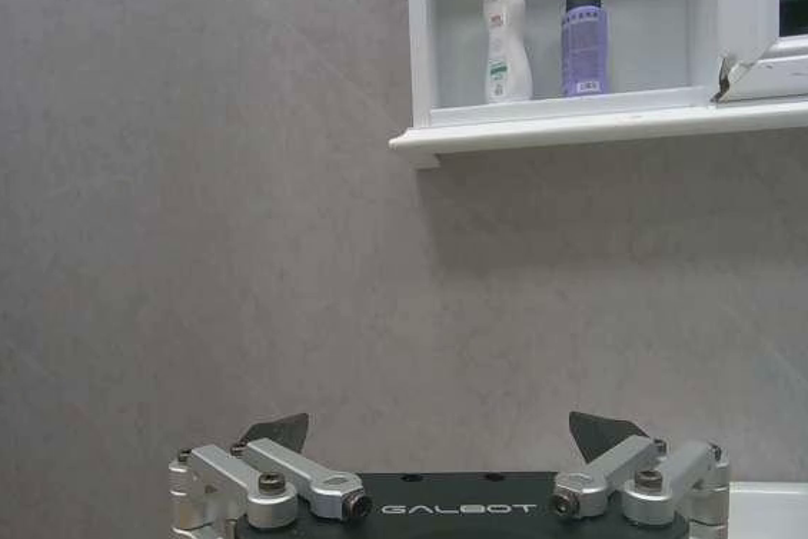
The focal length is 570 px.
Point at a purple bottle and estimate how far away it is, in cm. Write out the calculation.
Location: (585, 26)
Edges: (562, 37), (607, 37)
Span in pixels = 607 - 562 = 45 px
Physical span: about 4.2 cm
Depth = focal length * physical span / span in pixels = 570 * 4.2 / 45 = 53.2 cm
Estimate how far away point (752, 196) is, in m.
0.595
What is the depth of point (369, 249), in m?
0.690
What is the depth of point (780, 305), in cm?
59.8
